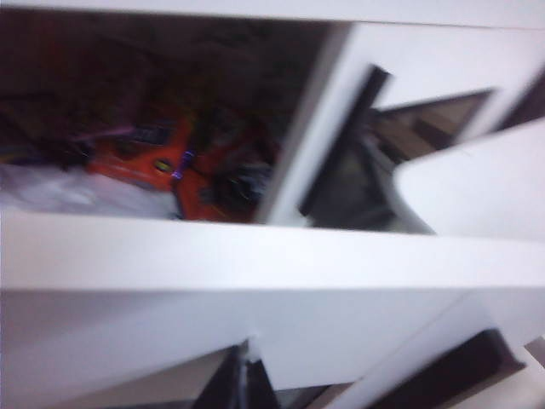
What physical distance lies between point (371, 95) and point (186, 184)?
0.36m

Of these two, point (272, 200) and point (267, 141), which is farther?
point (267, 141)

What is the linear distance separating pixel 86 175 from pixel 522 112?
2.099ft

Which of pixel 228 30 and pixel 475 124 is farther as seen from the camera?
pixel 228 30

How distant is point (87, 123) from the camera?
54.6 cm

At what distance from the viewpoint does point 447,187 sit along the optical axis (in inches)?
13.56

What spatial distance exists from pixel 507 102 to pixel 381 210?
321mm

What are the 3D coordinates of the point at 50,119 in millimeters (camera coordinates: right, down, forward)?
(-340, -127, 577)

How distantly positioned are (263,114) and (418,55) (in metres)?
0.39

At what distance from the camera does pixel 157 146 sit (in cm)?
53.5

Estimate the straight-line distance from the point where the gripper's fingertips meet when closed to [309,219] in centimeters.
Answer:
30.1

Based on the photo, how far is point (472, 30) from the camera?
321 mm

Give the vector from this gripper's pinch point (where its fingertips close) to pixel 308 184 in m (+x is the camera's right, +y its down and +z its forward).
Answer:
(0.034, -0.056, 0.239)

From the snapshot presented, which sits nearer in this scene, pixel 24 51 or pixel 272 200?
pixel 272 200

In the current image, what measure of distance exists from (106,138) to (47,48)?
17.8 centimetres

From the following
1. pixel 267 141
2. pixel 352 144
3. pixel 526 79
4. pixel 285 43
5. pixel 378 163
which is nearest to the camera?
pixel 352 144

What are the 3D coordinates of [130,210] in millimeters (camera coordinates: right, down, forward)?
(-210, 6, 547)

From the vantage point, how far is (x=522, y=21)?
14.49 inches

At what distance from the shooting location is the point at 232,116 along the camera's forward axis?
0.62 metres

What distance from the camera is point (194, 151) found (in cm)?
56.5

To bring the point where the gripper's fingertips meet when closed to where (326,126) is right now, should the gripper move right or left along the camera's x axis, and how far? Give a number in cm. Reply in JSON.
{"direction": "right", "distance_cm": 4.4}

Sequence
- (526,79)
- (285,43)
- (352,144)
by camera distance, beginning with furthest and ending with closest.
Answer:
(285,43)
(526,79)
(352,144)

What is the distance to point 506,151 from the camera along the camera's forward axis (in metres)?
0.43

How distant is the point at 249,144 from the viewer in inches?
24.13

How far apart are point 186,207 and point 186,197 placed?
0.053ft

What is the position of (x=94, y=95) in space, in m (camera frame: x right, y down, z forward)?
(-0.268, -0.160, 0.562)
